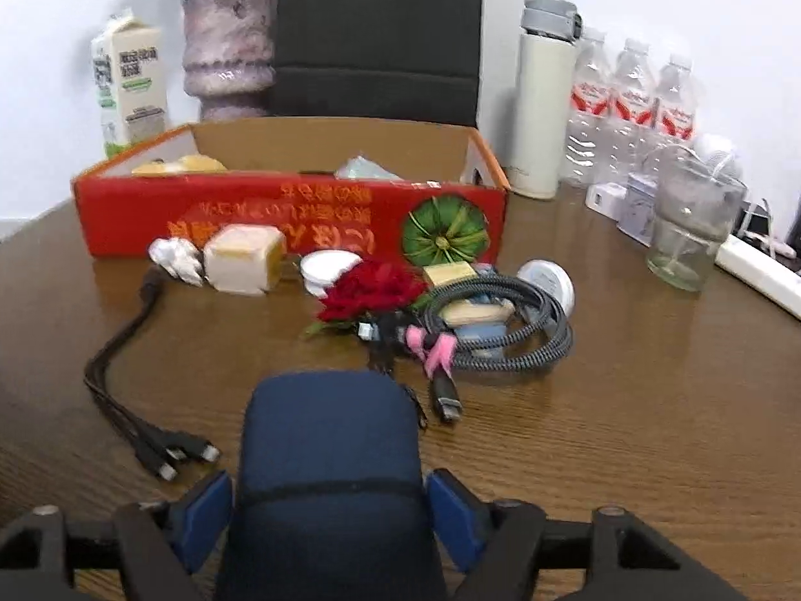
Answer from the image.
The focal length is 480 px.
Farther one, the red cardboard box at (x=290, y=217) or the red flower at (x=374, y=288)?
The red cardboard box

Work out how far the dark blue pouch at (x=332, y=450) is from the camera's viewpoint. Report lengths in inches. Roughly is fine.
Around 6 inches

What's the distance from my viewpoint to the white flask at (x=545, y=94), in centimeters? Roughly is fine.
Around 41 centimeters

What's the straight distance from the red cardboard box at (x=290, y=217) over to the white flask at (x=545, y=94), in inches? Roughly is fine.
Around 13 inches

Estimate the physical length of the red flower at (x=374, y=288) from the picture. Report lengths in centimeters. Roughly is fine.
Around 6 centimeters

